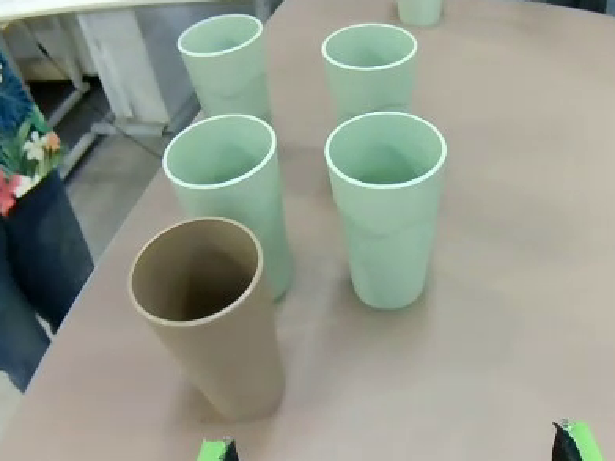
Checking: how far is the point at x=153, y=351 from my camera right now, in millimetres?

Roughly 505 millimetres.

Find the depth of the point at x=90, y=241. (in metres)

1.942 metres.

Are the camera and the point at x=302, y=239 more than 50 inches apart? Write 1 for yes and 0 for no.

0

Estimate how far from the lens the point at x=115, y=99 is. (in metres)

Estimated at 2.376 metres.

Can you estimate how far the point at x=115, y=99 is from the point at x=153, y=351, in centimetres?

Around 211.3 centimetres, point to point.

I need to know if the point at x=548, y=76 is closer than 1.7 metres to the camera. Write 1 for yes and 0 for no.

1

